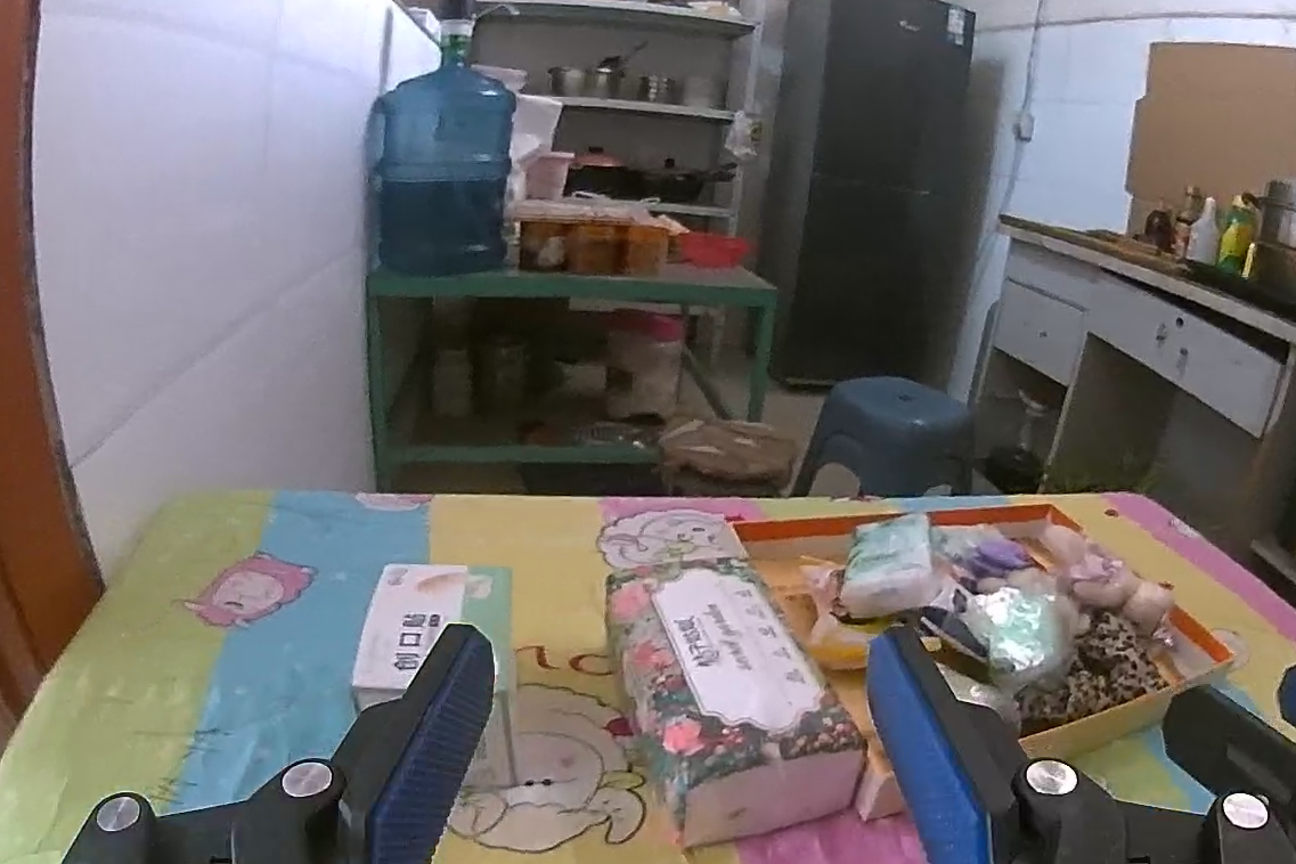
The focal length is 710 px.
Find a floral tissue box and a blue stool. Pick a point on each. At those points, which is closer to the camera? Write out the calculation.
Floral tissue box: at (752, 744), depth: about 26.2 cm
Blue stool: at (898, 435), depth: about 123.4 cm
Compare the depths: 26.2 < 123.4
Closer: floral tissue box
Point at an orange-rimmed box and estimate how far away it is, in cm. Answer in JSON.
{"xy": [1196, 657], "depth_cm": 38.5}
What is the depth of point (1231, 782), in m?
0.100
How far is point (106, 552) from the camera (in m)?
0.378
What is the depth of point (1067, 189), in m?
1.943
